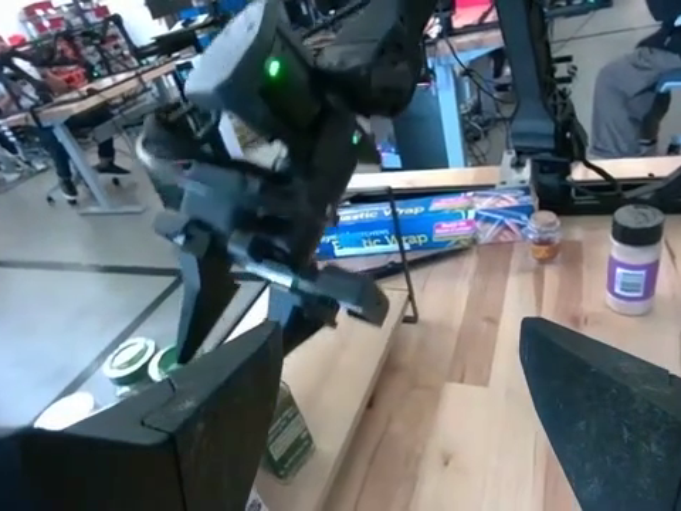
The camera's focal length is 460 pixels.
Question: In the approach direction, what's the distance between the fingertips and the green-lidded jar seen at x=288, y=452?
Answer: Approx. 19.8 cm.

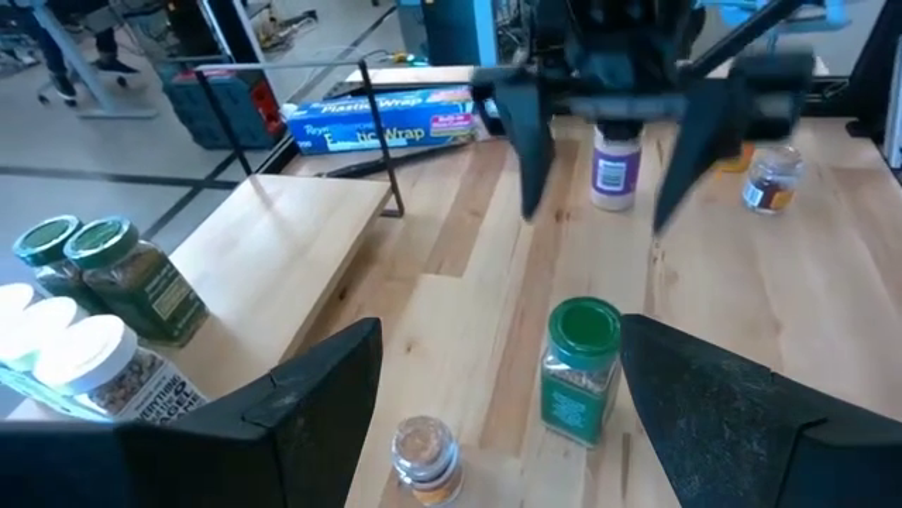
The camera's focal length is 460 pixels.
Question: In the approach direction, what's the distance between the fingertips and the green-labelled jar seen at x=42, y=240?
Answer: Approx. 21.4 cm.

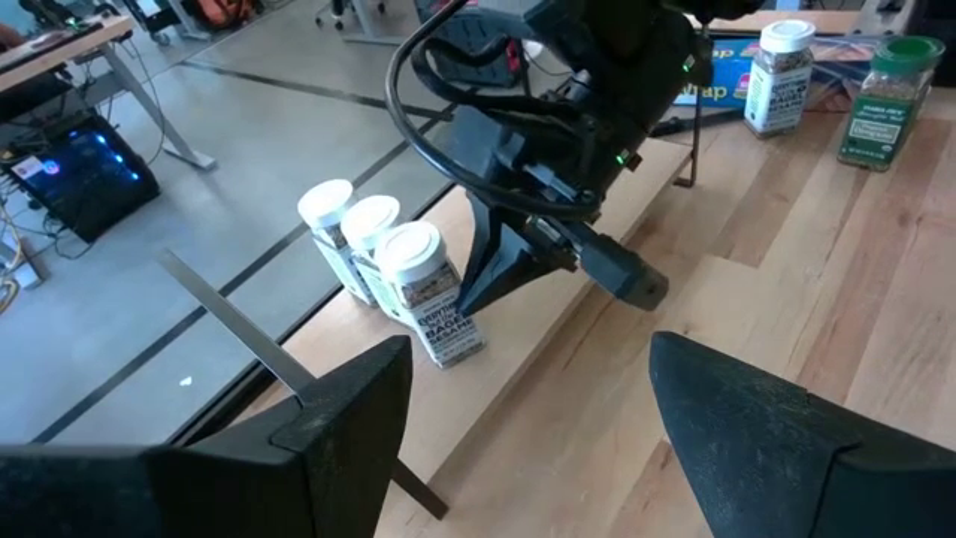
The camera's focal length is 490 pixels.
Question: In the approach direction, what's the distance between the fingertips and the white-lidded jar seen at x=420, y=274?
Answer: Approx. 18.3 cm.

